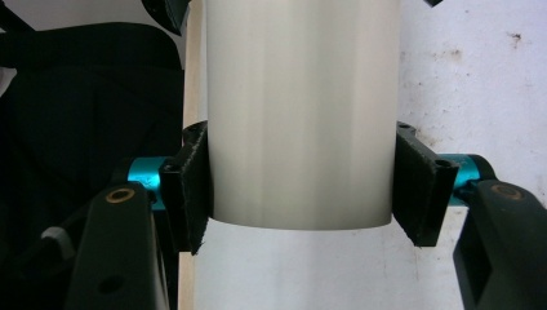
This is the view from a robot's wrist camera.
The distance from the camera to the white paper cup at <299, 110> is 7.6 cm.
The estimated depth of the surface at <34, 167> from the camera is 36.4 cm.
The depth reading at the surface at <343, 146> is 7.7 cm.
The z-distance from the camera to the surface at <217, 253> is 21.3 cm.
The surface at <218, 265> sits 21.2 cm from the camera.
